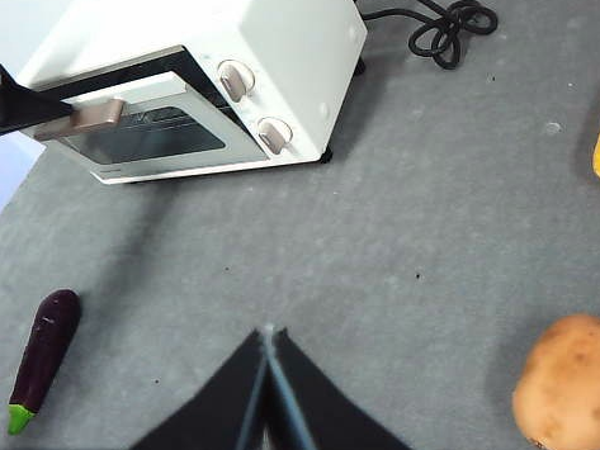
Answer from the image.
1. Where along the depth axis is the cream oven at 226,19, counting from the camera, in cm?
49.3 centimeters
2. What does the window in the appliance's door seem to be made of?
It seems to be made of dark glass or a clear, glass-like plastic.
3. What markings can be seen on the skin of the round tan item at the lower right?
Its skin has uneven, mottled patches of darker orange-brown.
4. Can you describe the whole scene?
A small white toaster oven with two knobs sits on a grey surface, and a dark gripper is at the handle of its partly open door. A purple eggplant lies at the left, and a round tan item like a potato is at the lower right. A coiled black cord is near the top, and part of something yellow shows at the right edge.
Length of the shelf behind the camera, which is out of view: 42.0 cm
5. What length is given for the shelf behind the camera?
42.0 cm
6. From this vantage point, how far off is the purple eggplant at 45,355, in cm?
63.1 centimeters
